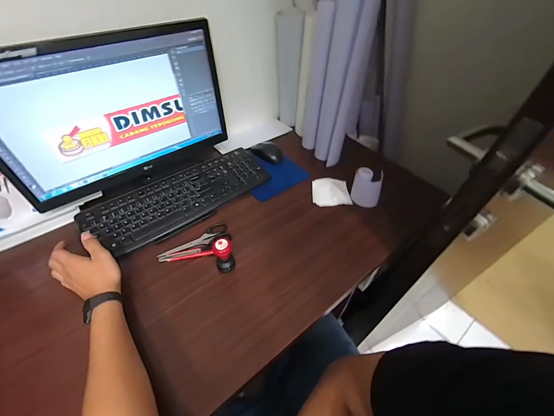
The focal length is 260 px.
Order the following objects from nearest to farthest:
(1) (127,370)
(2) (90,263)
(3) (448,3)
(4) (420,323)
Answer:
1. (1) (127,370)
2. (2) (90,263)
3. (3) (448,3)
4. (4) (420,323)

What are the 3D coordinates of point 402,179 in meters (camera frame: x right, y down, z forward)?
(0.364, -0.083, 0.751)

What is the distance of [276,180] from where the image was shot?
2.309 ft

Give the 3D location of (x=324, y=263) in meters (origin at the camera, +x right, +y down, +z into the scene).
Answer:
(0.100, 0.117, 0.542)

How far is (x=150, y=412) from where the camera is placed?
31.9cm

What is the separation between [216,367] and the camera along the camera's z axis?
0.422 metres

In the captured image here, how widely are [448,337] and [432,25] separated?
50.11 inches

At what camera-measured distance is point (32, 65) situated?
0.402m

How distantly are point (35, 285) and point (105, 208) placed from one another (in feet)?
0.694

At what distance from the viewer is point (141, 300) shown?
47.8 centimetres

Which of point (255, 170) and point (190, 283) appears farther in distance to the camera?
point (255, 170)

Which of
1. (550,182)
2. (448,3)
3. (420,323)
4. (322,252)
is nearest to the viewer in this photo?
(322,252)

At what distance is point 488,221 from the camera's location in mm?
398

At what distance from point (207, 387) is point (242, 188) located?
1.404 feet

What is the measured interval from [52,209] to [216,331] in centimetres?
43.8

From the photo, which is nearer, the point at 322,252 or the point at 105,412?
the point at 105,412

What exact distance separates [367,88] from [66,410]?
44.93 inches

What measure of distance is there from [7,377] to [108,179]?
0.384 meters

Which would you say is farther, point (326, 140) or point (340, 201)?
point (326, 140)

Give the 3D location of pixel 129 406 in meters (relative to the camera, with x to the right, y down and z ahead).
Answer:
(-0.175, 0.235, 0.307)

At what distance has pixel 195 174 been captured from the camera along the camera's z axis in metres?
0.683

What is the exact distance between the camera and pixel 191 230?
58.5 centimetres

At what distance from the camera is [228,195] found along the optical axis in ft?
2.143
